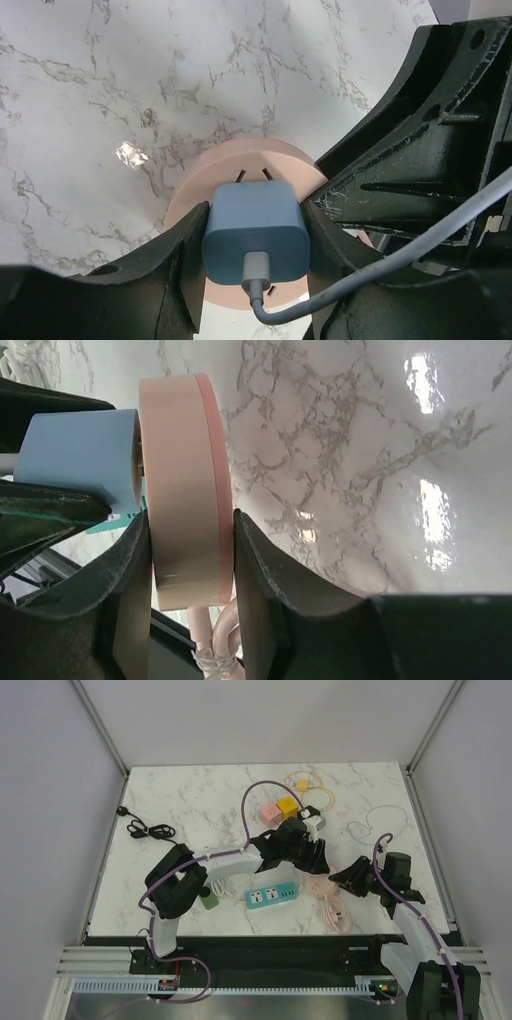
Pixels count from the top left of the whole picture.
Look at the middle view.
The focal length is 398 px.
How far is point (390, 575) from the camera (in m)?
0.174
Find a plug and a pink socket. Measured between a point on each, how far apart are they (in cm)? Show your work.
Plug: at (77, 460), depth ~ 14.2 cm
Pink socket: at (183, 496), depth ~ 12.6 cm
Gap across the image ~ 4.0 cm
Depth gap = 14.2 - 12.6 = 1.6 cm
Total distance = sqrt(gap across the image**2 + depth gap**2) = sqrt(4.0**2 + 1.6**2) = 4.3 cm
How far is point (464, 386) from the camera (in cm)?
13.4
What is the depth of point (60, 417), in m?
0.157
